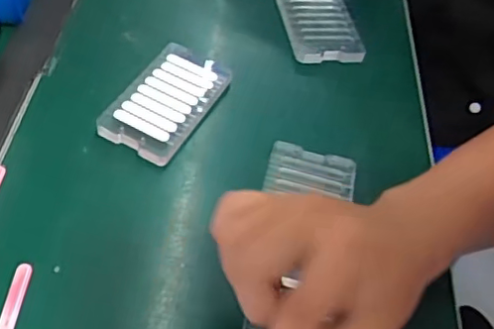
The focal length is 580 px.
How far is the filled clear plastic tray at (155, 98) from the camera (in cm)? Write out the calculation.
Endpoints: (213, 61), (137, 155)
True span: about 10.5 cm
Span in pixels = sqrt((213 - 137)^2 + (155 - 61)^2) = 121 px
Distance from the camera = focal length * true span / span in pixels = 580 * 10.5 / 121 = 50.3 cm
